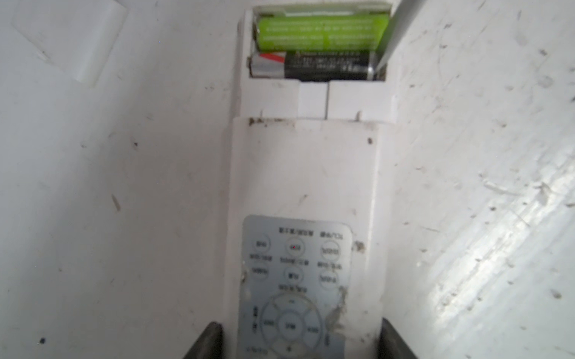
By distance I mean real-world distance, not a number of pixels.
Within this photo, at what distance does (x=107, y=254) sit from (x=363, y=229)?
0.406ft

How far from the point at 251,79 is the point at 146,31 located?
63 millimetres

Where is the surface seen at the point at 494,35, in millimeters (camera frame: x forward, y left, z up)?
(79, -65, 42)

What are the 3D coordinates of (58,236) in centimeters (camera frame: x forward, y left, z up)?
(13.5, 11.8, -2.8)

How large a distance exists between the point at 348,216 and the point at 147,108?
0.322ft

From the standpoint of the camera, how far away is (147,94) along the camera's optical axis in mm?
116

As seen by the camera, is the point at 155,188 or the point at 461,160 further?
the point at 155,188

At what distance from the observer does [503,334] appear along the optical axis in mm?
81

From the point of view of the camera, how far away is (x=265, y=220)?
82mm

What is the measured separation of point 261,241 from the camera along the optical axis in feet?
0.27

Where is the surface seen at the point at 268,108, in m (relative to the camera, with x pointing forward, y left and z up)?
(0.085, 0.006, 0.022)

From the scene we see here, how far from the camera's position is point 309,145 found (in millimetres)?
80

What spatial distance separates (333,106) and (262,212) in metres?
0.04

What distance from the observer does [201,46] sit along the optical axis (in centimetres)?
10.7

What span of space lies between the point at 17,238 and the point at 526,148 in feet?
0.77

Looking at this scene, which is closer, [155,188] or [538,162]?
[538,162]

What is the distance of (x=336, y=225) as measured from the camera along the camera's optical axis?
0.08 m

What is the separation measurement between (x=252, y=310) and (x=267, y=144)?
0.05 m

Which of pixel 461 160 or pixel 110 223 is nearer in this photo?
pixel 461 160

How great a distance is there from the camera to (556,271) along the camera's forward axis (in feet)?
0.25

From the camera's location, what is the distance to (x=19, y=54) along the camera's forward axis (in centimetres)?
13.7
